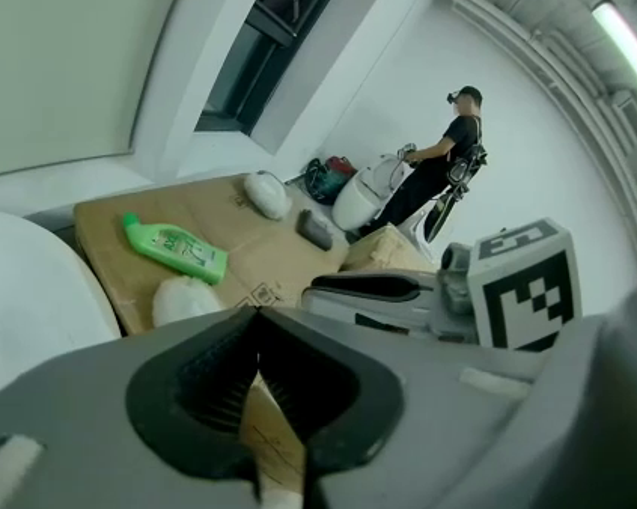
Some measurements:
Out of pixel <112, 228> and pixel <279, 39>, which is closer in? I'd say pixel <112, 228>.
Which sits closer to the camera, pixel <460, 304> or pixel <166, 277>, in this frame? Closer: pixel <460, 304>
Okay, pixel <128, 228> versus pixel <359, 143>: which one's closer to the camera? Going with pixel <128, 228>.
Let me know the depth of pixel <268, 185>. Around 27.0 inches.
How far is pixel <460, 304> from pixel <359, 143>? It's about 99.6 inches.
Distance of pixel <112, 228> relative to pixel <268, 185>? About 18.4 inches apart.
